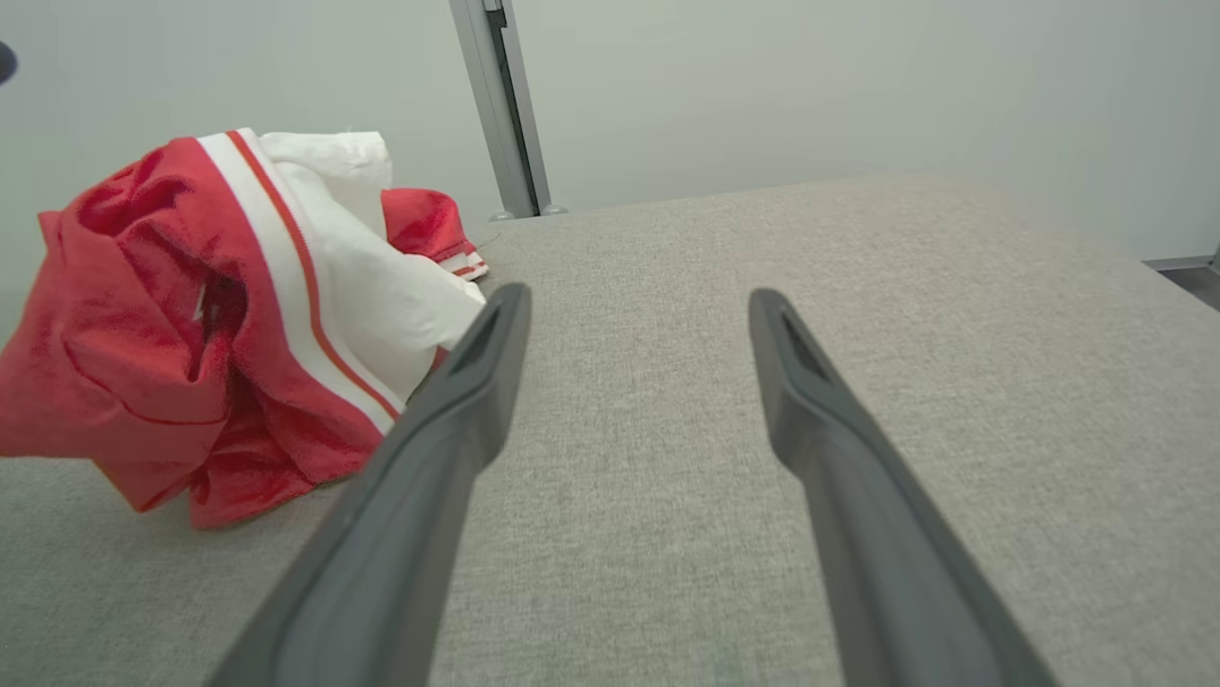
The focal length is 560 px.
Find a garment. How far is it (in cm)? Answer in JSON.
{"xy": [208, 324], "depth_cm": 17.2}
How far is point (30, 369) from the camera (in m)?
0.144
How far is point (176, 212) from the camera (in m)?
0.159
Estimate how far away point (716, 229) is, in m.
0.380
